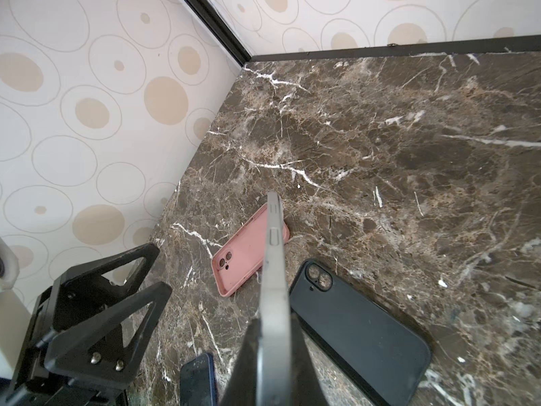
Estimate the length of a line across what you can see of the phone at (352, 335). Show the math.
Physical span ~ 7.4 cm
Endpoints: (333, 361), (376, 305)
Span in pixels = sqrt((376 - 333)**2 + (361 - 305)**2) = 71 px
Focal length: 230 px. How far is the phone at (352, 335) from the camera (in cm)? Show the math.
Distance = focal length * physical span / span in pixels = 230 * 7.4 / 71 = 24.0 cm
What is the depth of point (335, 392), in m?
0.234
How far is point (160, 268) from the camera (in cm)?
51.0
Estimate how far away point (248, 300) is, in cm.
33.7
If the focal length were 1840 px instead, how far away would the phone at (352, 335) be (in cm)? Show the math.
Distance = focal length * physical span / span in pixels = 1840 * 7.4 / 71 = 191.8 cm
